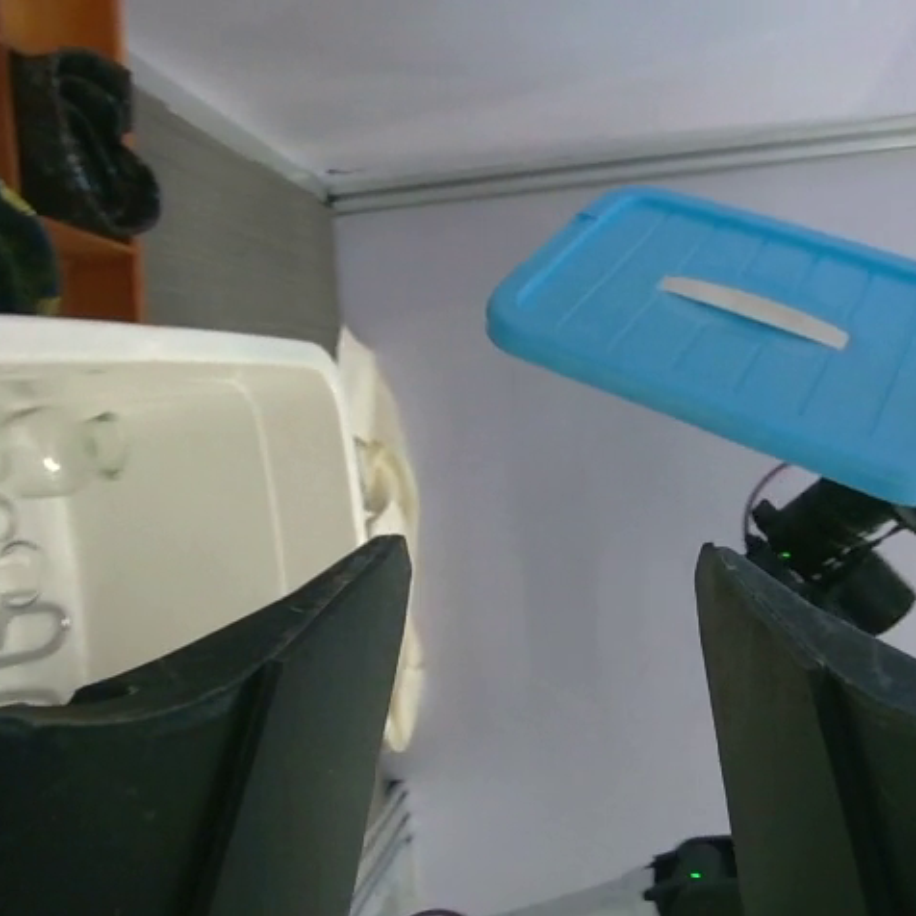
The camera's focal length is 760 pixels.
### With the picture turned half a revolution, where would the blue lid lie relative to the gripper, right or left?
left

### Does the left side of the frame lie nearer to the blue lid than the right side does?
no

